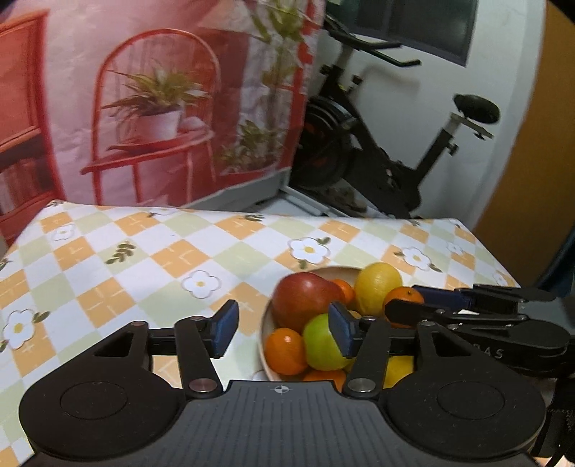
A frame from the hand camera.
Which of the spot at pixel (149, 250) and the spot at pixel (249, 374) is at the front, depth-wise? Reply in plain English.
The spot at pixel (149, 250) and the spot at pixel (249, 374) differ in depth, and the closer of them is the spot at pixel (249, 374).
From the camera's point of view, how much farther is the spot at pixel (300, 201) than the spot at pixel (166, 217) (inches)? Reply in plain English.
The depth gap between the spot at pixel (166, 217) and the farther spot at pixel (300, 201) is 39.7 inches.
Relative to the camera, is the spot at pixel (184, 94) farther off than the spot at pixel (451, 304)? (yes/no)
Yes.
how far away is the spot at pixel (102, 107) from the camera in this shot
(Unit: inches) Reply in plain English.
The depth of the spot at pixel (102, 107) is 19.2 inches.
Could you work out the distance between the spot at pixel (166, 217) and the spot at pixel (451, 304) (inches)? Reply in plain English.
As the crow flies, the spot at pixel (166, 217) to the spot at pixel (451, 304) is 15.1 inches.
